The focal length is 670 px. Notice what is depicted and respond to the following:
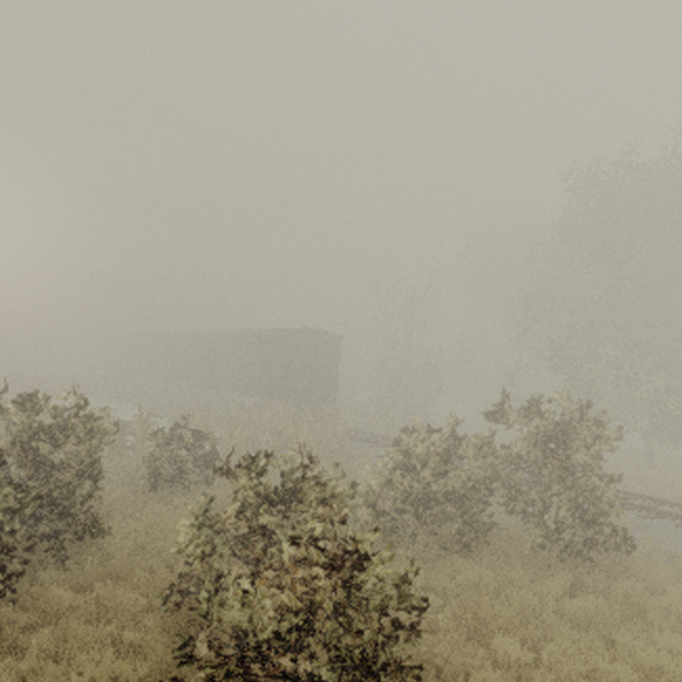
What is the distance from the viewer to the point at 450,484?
12.8m

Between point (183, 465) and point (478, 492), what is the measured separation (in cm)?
718

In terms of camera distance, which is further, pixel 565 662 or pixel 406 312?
pixel 406 312

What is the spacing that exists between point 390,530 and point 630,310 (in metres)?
19.5

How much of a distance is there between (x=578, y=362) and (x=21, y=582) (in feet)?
75.4

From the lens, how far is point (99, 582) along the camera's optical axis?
9823 mm

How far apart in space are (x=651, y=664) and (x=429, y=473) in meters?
5.86

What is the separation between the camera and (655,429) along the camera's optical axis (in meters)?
25.5

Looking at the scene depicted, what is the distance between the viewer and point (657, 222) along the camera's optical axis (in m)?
25.5

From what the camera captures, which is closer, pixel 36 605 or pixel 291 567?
pixel 291 567

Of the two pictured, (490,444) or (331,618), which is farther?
(490,444)

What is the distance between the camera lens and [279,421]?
2610 centimetres

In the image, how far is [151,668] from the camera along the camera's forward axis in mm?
7027

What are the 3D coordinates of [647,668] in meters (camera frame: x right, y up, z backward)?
(3.76, -4.03, -7.86)

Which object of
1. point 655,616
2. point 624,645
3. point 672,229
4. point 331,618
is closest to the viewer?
point 331,618

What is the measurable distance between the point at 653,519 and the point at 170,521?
11388 mm

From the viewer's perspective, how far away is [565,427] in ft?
46.1

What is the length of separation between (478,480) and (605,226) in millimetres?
16058

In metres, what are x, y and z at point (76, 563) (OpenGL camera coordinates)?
(-4.44, -3.79, -11.07)

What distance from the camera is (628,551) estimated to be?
12.1 meters

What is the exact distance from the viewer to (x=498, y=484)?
44.8 ft

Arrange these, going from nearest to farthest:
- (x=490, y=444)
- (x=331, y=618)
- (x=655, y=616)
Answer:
(x=331, y=618) → (x=655, y=616) → (x=490, y=444)

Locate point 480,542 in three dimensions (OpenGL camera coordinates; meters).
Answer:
(2.80, -4.10, -13.12)
